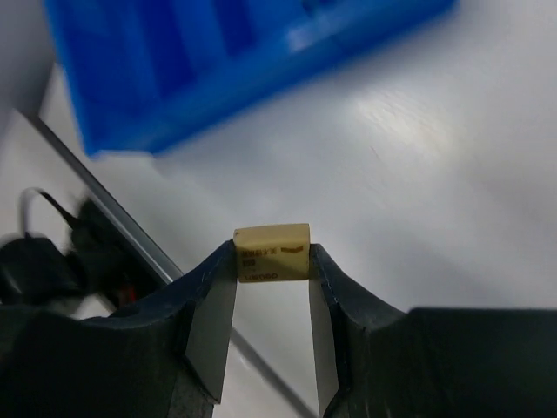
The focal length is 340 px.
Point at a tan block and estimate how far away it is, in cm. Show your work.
Location: (271, 252)
Endpoints: (237, 255), (309, 251)
Span in pixels = √((309 - 237)² + (255 - 251)²) = 72 px
Physical span ≈ 2.9 cm
Distance = focal length · physical span / span in pixels = 340 · 2.9 / 72 = 13.7 cm
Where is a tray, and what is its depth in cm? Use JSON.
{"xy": [252, 78], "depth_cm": 25.3}
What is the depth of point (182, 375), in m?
0.072
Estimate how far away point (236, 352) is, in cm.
37.8
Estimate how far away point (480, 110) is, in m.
0.255
